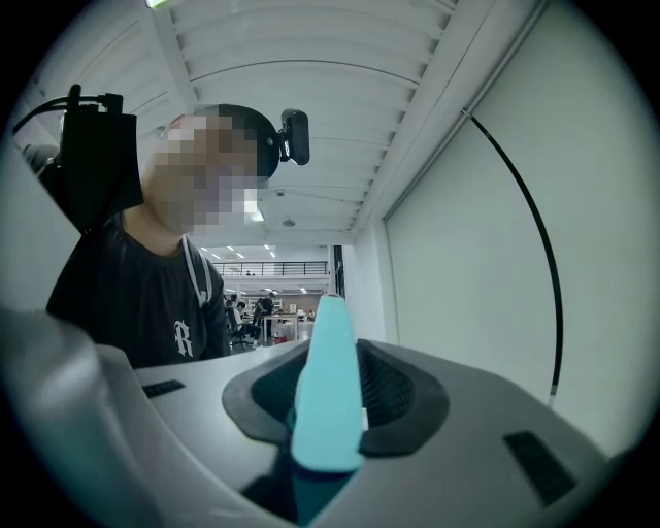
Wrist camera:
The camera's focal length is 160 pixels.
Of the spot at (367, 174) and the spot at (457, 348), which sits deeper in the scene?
spot at (367, 174)

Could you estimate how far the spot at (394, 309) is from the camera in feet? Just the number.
7.0

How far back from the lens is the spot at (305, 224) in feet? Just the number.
10.1

